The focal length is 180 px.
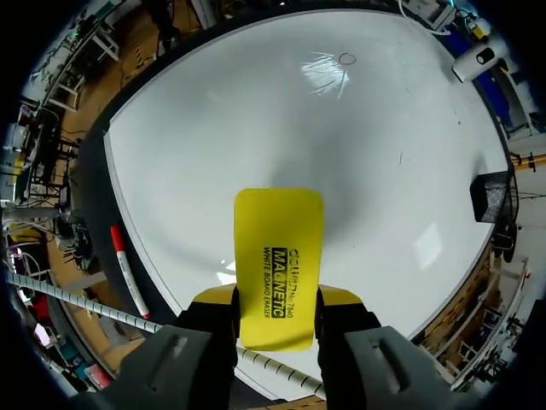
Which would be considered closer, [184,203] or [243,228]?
[243,228]

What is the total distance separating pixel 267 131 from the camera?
0.18m

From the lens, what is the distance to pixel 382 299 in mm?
177

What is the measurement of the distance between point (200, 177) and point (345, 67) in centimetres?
23.6

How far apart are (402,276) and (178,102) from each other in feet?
1.20

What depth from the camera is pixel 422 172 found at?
0.576 ft

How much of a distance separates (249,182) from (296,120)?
84 millimetres

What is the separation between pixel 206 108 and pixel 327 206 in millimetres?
179

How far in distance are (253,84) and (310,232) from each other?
188 mm

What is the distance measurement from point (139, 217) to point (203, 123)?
142mm

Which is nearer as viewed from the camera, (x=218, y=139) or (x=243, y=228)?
(x=243, y=228)

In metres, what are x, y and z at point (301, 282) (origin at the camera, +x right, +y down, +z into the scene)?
(0.014, 0.042, 0.098)

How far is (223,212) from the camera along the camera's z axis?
0.588 feet

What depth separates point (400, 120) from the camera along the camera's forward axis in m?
0.17

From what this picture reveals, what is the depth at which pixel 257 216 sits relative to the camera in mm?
98

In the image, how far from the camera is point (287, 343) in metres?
0.10

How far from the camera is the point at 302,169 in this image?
0.584ft

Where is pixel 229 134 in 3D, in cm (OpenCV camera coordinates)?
(-5.2, -8.1, 17.9)

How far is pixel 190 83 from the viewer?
0.18 metres

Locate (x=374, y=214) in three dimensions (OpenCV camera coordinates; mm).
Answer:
(107, 6, 177)

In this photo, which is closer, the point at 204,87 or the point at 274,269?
the point at 274,269
